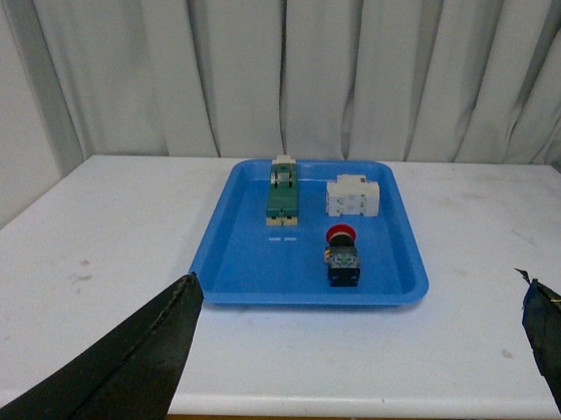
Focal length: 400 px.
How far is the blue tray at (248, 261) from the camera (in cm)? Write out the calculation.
Physical span: about 25.9 cm
Edges: (205, 233), (411, 233)
Span in the image = 411 - 205 = 206 px
Depth = focal length * physical span / span in the image = 400 * 25.9 / 206 = 50.3 cm
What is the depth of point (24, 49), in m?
0.61
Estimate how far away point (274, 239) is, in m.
0.54
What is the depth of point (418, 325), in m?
0.42
